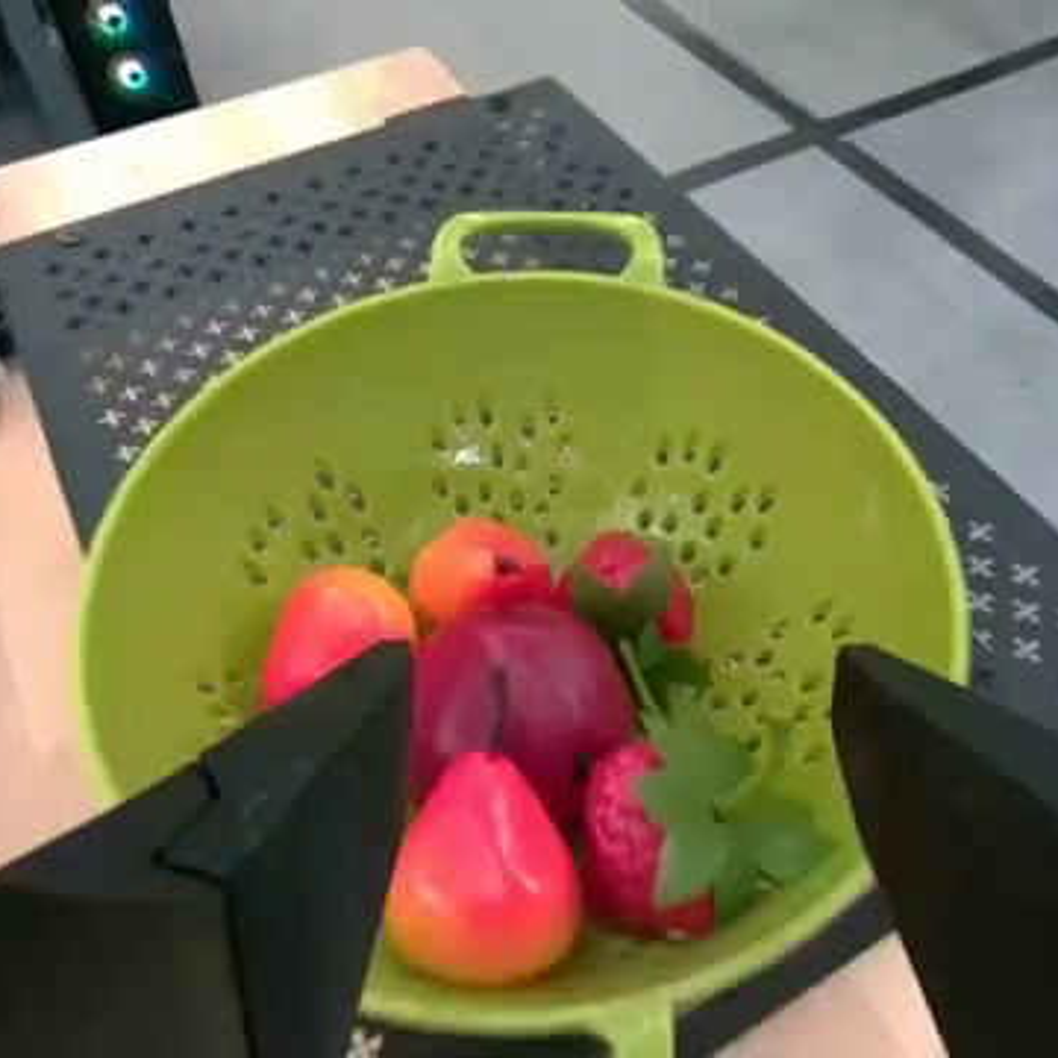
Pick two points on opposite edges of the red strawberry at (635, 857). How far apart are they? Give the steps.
True size ≈ 2.8 cm
Opposite edges: (601, 763), (664, 934)
Apparent size = √((664 − 601)² + (934 − 763)²) = 182 px
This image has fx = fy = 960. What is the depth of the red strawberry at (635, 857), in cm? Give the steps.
Distance from the camera = focal length × true size ÷ apparent size = 960 × 2.8 ÷ 182 = 14.8 cm
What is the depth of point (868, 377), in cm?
28.9
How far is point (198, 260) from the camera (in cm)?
32.7
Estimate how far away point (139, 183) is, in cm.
61.5
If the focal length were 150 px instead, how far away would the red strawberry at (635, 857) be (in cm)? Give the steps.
Distance from the camera = focal length × true size ÷ apparent size = 150 × 2.8 ÷ 182 = 2.3 cm
